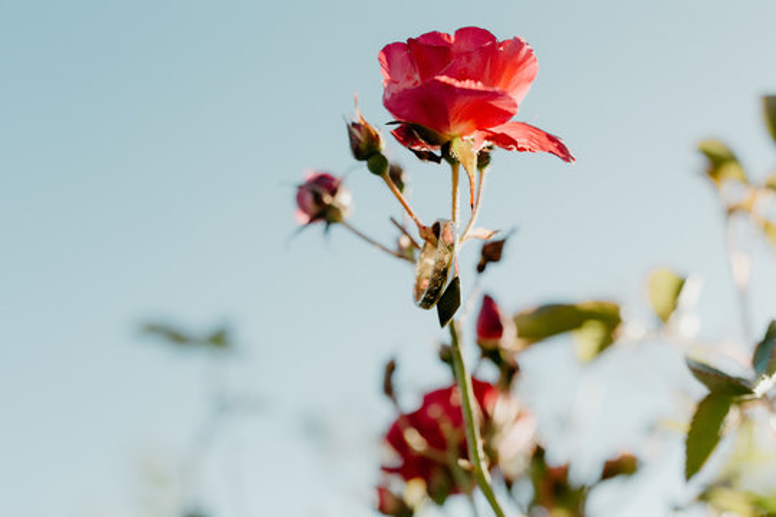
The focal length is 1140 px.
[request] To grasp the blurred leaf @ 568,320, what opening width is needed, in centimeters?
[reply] 1.7 cm
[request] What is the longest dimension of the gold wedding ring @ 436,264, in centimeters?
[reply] 2.0 cm
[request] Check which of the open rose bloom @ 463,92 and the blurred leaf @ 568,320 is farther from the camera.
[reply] The blurred leaf
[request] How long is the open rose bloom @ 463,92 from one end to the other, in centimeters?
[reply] 4.9 cm
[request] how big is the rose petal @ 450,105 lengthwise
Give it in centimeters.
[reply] 3.2 cm
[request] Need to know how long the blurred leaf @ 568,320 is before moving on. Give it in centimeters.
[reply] 3.4 cm
